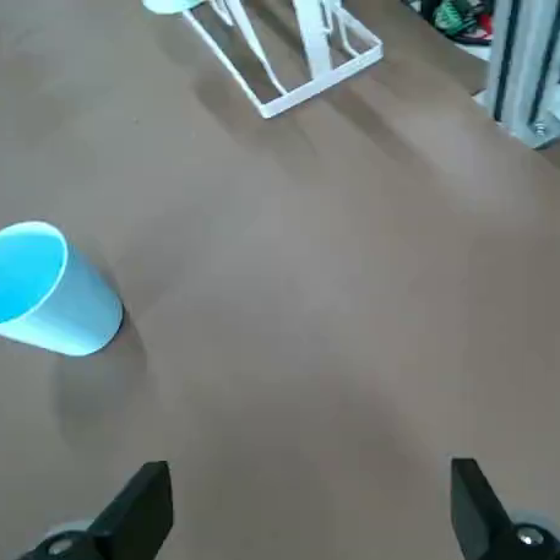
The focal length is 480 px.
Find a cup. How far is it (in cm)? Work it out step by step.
Location: (27, 288)
Opposite edges: (25, 342), (59, 232)
Span in the image = √((59 - 25)² + (342 - 232)²) = 115 px
True span ≈ 7.5 cm
Distance = focal length × true span / span in the image = 480 × 7.5 / 115 = 31.3 cm
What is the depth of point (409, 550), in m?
0.27
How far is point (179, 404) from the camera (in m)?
0.33
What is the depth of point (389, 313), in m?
0.34
